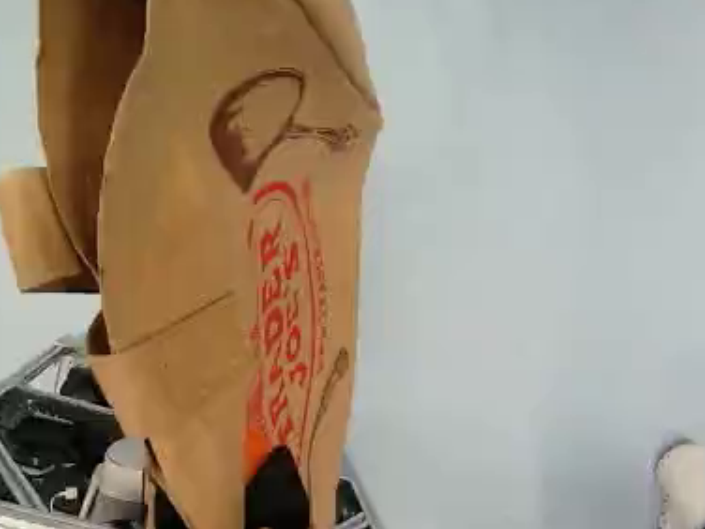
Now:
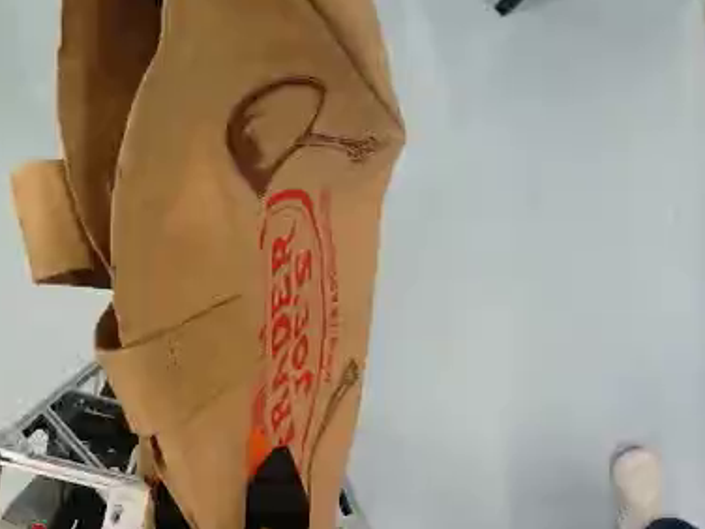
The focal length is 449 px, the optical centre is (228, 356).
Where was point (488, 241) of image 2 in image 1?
[529, 197]
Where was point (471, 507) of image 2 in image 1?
[497, 512]
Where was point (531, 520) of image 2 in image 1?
[563, 525]
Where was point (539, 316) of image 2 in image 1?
[584, 289]
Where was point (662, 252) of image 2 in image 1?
out of view
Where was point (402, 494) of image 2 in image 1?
[418, 499]
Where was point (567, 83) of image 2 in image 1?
[628, 1]
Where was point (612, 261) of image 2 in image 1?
[671, 223]
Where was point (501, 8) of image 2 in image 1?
out of view
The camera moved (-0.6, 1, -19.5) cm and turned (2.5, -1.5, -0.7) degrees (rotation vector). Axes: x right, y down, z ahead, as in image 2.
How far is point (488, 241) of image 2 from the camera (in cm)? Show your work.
Same point in image 1: (529, 197)
Lens distortion: small
Corrected for the turn = (529, 197) rotated by (-2.5, 1.5, 0.7) degrees = (544, 220)
Disparity in x = 544 - 488 = 56 px
Pixels from centre = 544 - 228 = 316 px
Depth = (focal length * move right - pixels from centre * move ahead) / disparity = (449 * (-0.6) - 316 * (-19.5)) / 56 = (-269.4 - (-6162)) / 56 = 5892.6 / 56 = 105.2 cm
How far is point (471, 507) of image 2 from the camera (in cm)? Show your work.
Same point in image 1: (497, 512)
Lens distortion: small
Corrected for the turn = (497, 512) rotated by (-2.5, 1.5, 0.7) degrees = (516, 541)
Disparity in x = 516 - 471 = 45 px
Pixels from centre = 516 - 228 = 288 px
Depth = (focal length * move right - pixels from centre * move ahead) / disparity = (449 * (-0.6) - 288 * (-19.5)) / 45 = (-269.4 - (-5616)) / 45 = 5346.6 / 45 = 118.8 cm
